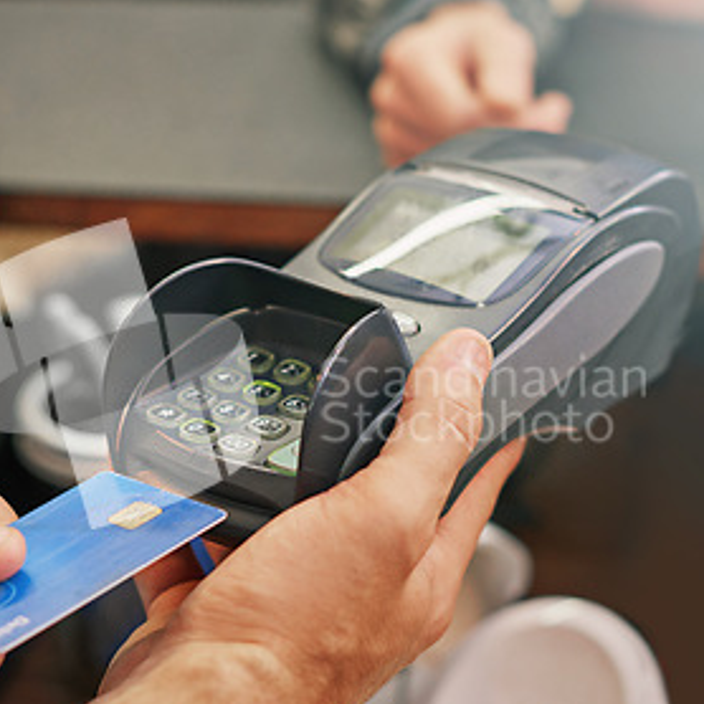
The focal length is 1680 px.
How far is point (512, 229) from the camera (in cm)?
48.3
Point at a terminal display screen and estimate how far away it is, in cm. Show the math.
Position in the image: (446, 241)
Endpoints: (325, 249), (573, 234)
Size in pixels = sqrt((573 - 325)**2 + (249 - 234)**2) = 248 px
Physical size ~ 7.1 cm
Depth = focal length * physical size / size in pixels = 1680 * 7.1 / 248 = 48.1 cm
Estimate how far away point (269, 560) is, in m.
0.44
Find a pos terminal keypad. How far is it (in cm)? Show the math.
Position in the image: (239, 408)
Endpoints: (148, 421), (310, 398)
Size in pixels = sqrt((310 - 148)**2 + (421 - 398)**2) = 164 px
Physical size ~ 4.5 cm
Depth = focal length * physical size / size in pixels = 1680 * 4.5 / 164 = 46.1 cm
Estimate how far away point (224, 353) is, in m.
0.47
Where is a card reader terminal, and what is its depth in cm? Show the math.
Position in the image: (398, 289)
Endpoints: (110, 431), (692, 213)
Size in pixels = sqrt((692 - 110)**2 + (431 - 213)**2) = 621 px
Physical size ~ 17.5 cm
Depth = focal length * physical size / size in pixels = 1680 * 17.5 / 621 = 47.3 cm
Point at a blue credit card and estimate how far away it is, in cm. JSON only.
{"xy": [64, 560], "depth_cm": 42.9}
